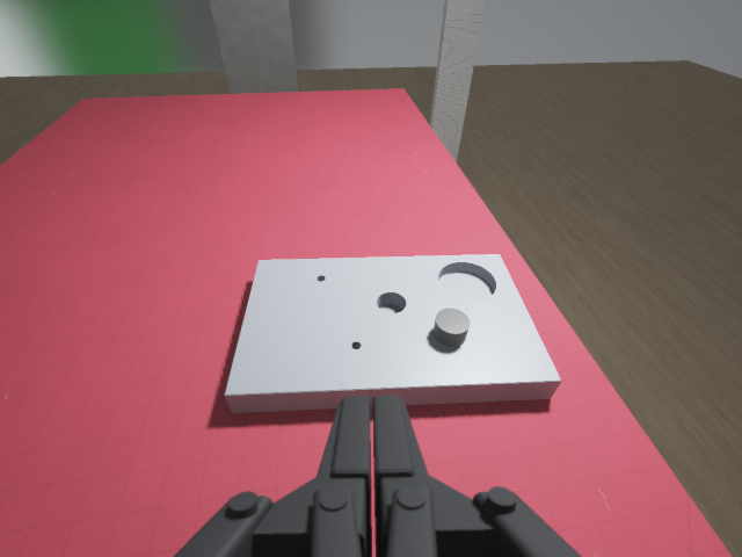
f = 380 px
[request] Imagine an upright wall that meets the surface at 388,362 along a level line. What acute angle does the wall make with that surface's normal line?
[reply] 0°.
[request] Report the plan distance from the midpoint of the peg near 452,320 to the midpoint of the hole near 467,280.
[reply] 5.3 centimetres.
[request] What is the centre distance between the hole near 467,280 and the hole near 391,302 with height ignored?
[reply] 6.0 centimetres.
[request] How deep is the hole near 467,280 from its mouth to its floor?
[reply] 0.9 centimetres.
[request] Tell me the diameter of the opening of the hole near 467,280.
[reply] 4.1 centimetres.
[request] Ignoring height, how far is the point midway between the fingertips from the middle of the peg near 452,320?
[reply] 11.3 centimetres.
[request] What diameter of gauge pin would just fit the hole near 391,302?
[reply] 2.0 centimetres.
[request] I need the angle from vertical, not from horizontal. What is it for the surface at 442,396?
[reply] 0°.
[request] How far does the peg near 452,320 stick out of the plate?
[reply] 1.2 centimetres.
